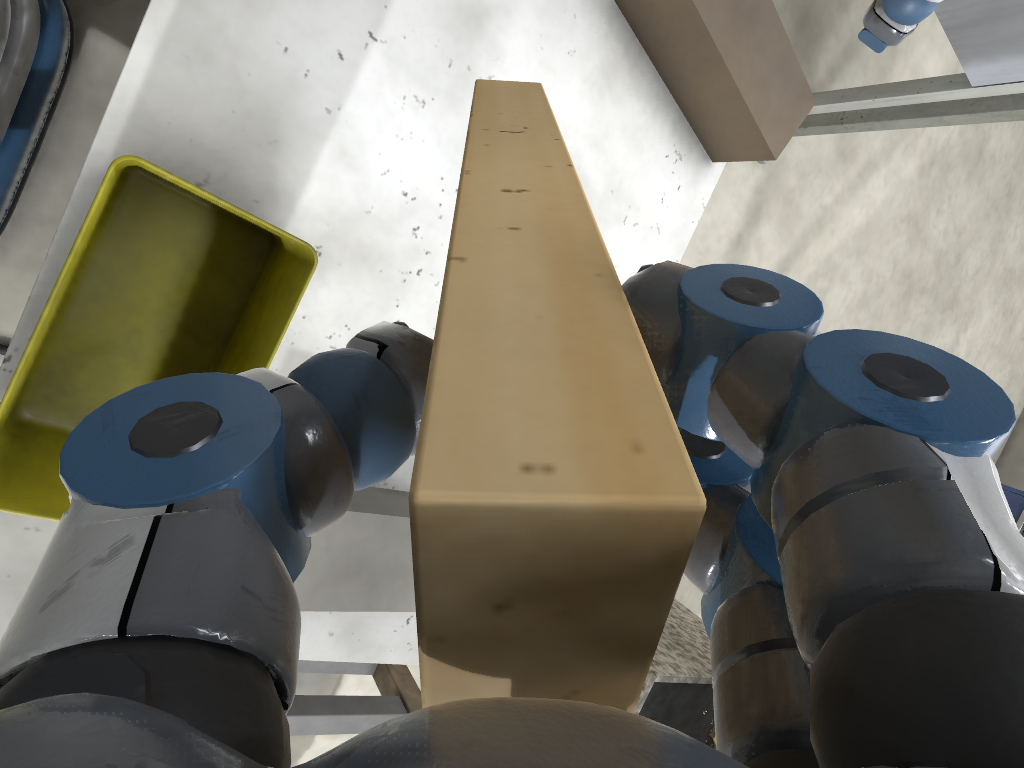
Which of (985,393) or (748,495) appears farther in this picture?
(748,495)

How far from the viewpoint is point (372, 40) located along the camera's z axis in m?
0.415

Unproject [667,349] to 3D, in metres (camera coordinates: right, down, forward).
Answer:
(0.024, -0.005, 0.091)

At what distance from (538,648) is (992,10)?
1.648 m

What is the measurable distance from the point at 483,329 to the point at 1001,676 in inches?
2.50

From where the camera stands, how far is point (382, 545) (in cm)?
47.1

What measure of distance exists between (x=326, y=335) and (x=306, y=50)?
0.642 ft

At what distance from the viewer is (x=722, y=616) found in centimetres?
8.7

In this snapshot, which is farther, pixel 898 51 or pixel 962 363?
pixel 898 51

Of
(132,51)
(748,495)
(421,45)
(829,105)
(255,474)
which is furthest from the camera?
(829,105)

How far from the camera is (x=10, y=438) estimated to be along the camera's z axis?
34.4cm

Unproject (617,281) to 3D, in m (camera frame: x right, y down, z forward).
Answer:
(0.018, -0.017, 0.099)

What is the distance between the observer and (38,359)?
1.199 feet

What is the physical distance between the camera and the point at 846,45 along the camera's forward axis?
1.779 m

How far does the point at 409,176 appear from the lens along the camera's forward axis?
17.90 inches

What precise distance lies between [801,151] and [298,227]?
1833mm

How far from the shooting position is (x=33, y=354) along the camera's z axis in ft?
1.027

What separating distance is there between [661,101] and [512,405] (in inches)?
22.55

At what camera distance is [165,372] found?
40.5 cm

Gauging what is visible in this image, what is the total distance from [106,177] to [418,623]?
0.287 m

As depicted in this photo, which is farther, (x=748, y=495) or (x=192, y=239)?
(x=192, y=239)

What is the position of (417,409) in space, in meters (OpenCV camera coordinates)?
(-0.016, 0.004, 0.098)

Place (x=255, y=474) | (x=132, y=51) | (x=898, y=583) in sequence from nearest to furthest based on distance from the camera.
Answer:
(x=898, y=583)
(x=255, y=474)
(x=132, y=51)
